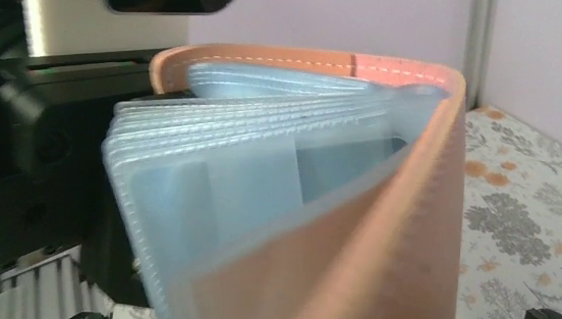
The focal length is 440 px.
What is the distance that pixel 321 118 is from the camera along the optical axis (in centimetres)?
8.5

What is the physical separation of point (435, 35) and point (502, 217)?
31.4 cm

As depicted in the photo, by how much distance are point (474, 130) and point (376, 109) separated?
2.345ft

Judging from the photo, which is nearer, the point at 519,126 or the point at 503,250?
the point at 503,250

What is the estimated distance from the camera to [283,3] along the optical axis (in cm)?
57.4

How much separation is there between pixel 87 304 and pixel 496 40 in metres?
0.739

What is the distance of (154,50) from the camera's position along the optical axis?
0.139 meters

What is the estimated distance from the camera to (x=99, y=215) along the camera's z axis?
0.123 metres

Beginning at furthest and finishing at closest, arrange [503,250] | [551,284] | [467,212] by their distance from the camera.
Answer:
1. [467,212]
2. [503,250]
3. [551,284]

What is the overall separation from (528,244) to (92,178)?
55.6 cm

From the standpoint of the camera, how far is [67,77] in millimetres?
107

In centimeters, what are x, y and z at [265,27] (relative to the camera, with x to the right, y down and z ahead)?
(-2.0, -17.2, 58.2)

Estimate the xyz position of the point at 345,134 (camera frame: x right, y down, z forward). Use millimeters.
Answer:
(13, -5, 84)

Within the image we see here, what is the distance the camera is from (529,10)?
640 millimetres

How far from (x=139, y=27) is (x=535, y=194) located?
24.24 inches

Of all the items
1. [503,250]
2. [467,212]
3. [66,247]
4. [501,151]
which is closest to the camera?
[66,247]

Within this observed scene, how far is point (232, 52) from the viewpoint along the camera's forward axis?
4.47 inches

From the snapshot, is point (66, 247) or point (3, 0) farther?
point (3, 0)

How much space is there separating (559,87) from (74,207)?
716mm

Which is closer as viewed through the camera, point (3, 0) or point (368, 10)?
point (3, 0)

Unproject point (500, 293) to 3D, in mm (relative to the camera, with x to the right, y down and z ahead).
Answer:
(254, 154, 481)

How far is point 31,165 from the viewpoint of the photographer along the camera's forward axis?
102 millimetres

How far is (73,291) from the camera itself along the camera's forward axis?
585mm
